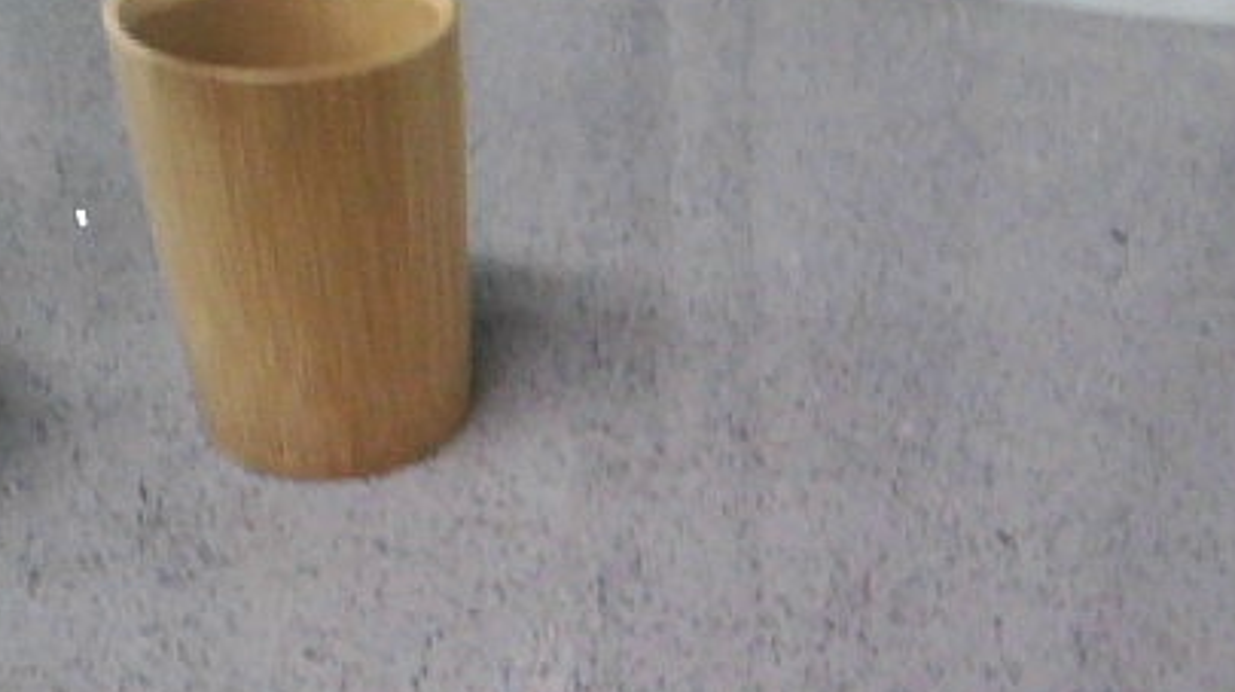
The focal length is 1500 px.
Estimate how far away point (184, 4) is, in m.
0.381
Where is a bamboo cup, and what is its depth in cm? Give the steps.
Pixel: (343, 25)
Endpoints: (150, 210), (464, 195)
Size in pixels = √((464 − 150)² + (210 − 195)²) = 314 px
Actual size ≈ 7.6 cm
Depth = focal length × actual size / size in pixels = 1500 × 7.6 / 314 = 36.3 cm
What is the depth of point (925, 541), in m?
0.424
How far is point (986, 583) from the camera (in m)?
0.413
